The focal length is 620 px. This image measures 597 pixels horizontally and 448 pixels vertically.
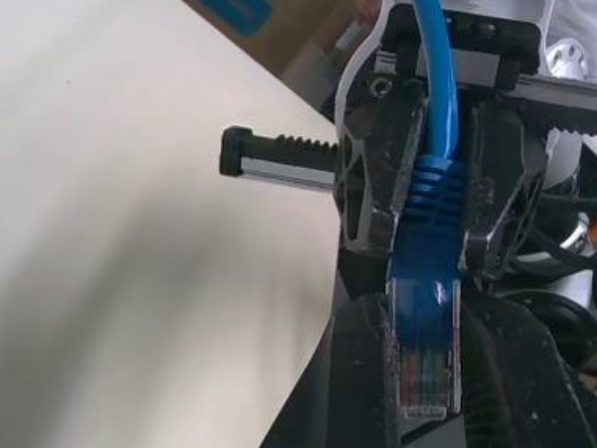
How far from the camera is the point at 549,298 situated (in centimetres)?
30.4

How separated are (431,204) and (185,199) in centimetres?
32.6

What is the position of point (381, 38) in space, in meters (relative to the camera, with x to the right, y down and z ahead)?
(0.020, -0.045, 0.150)

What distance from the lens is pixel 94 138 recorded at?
0.397 m

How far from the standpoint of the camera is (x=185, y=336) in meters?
0.329

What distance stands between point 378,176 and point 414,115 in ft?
0.071

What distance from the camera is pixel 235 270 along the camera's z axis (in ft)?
1.290

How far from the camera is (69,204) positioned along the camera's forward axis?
0.344 m

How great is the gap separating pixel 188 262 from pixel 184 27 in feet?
1.111

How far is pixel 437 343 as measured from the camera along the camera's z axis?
0.306ft

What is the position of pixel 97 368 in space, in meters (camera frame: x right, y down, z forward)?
(-0.088, 0.065, 0.283)

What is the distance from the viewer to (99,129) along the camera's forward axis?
40.7 centimetres

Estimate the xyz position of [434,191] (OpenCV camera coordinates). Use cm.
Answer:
(2.2, -0.5, 9.9)

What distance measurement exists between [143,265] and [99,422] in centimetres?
10.1

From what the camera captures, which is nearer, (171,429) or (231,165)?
(231,165)

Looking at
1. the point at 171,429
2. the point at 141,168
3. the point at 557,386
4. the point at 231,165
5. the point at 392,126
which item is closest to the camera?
the point at 557,386

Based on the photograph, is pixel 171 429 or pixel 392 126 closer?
pixel 392 126

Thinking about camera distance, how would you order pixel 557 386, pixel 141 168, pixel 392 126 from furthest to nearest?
pixel 141 168, pixel 392 126, pixel 557 386

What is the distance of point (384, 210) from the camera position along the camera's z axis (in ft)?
0.318

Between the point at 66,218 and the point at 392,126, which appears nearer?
the point at 392,126

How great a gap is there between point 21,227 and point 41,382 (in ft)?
0.280

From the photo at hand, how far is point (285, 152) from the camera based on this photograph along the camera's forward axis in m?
0.169

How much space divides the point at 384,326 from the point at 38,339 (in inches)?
9.15
